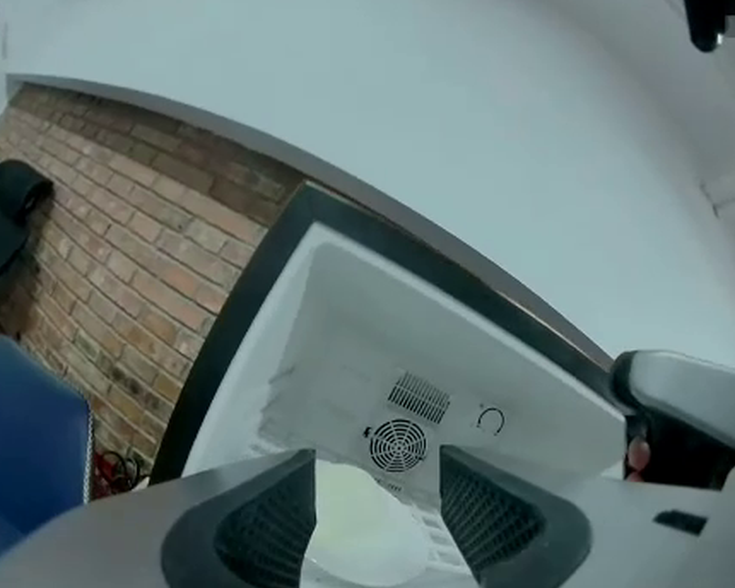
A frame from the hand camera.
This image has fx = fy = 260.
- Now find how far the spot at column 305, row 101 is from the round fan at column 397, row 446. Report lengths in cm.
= 66.9
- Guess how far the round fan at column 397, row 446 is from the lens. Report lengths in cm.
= 31.5
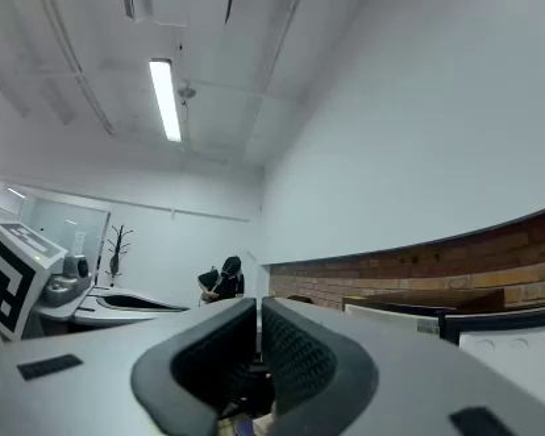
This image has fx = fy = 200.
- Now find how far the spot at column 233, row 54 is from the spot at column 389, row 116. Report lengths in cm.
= 165.8
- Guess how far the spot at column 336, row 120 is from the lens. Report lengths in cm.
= 135.6
